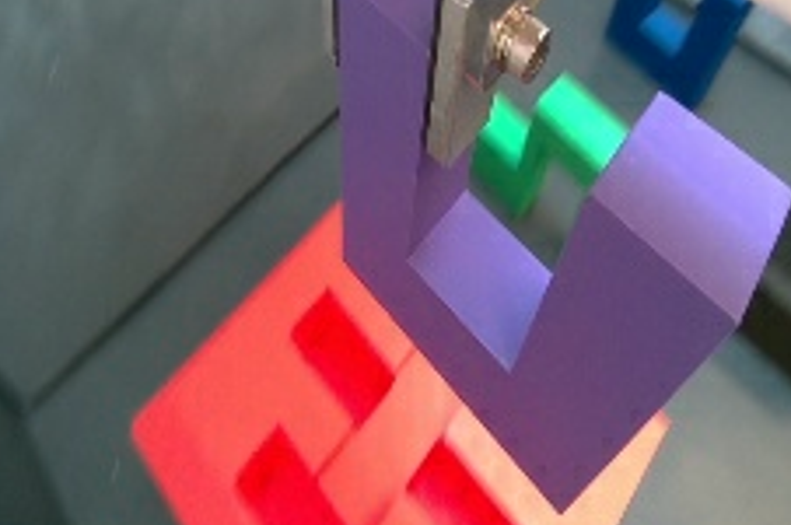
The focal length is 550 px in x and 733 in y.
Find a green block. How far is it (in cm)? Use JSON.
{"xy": [568, 127], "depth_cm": 36.9}
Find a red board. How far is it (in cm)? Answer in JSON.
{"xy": [320, 474], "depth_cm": 32.1}
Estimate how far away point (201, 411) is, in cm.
33.0
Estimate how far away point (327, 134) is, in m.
0.50
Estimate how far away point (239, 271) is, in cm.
43.6
